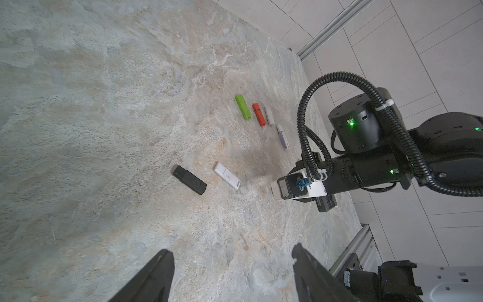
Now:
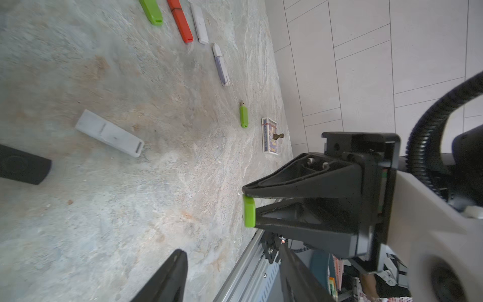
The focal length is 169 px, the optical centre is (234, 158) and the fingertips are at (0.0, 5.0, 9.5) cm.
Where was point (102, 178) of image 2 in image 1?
[221, 198]
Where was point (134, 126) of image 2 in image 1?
[235, 172]
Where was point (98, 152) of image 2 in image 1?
[220, 184]
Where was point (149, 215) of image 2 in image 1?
[240, 228]
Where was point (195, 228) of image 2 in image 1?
[267, 250]
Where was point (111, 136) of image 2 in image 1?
[227, 176]
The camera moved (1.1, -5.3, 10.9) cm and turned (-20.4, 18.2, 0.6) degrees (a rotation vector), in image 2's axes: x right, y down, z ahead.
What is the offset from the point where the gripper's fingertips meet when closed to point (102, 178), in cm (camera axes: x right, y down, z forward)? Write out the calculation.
In image 1: (221, 198)
Lens distortion: small
Without the rotation = (221, 198) rotated by (20.4, -18.2, -0.6) degrees = (164, 138)
Disparity in x = 164 - 102 = 62 px
Pixels from centre = 164 - 234 = -70 px
Depth = (focal length × move right - pixels from centre × move ahead) / disparity = (169 × 1.1 - (-70) × 10.9) / 62 = (185.9 - (-763)) / 62 = 948.9 / 62 = 15.3 cm
Right of the camera = (x - centre x) × depth / focal length = (102 - 234) × 15.3 / 169 = -12.0 cm
Down from the camera = (y - centre y) × depth / focal length = (178 - 158) × 15.3 / 169 = 1.8 cm
From the fingertips = (right, down, depth) - fingertips = (-12.0, 1.8, 15.3) - (0.0, 5.0, 9.5) = (-12.0, -3.2, 5.8) cm
Between the fingers? no
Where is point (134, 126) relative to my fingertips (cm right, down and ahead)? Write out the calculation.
In image 1: (235, 172)
Lens distortion: small
Without the rotation = (235, 172) rotated by (20.4, -18.2, -0.6) degrees = (178, 109)
Disparity in x = 178 - 134 = 44 px
Pixels from centre = 178 - 234 = -56 px
Depth = (focal length × move right - pixels from centre × move ahead) / disparity = (169 × 1.1 - (-56) × 10.9) / 44 = (185.9 - (-610.4)) / 44 = 796.3 / 44 = 18.1 cm
Right of the camera ≈ -10.7 cm
Down from the camera ≈ -3.2 cm
From the fingertips = (right, down, depth) - fingertips = (-10.7, -3.2, 18.1) - (0.0, 5.0, 9.5) = (-10.7, -8.2, 8.6) cm
Between the fingers? no
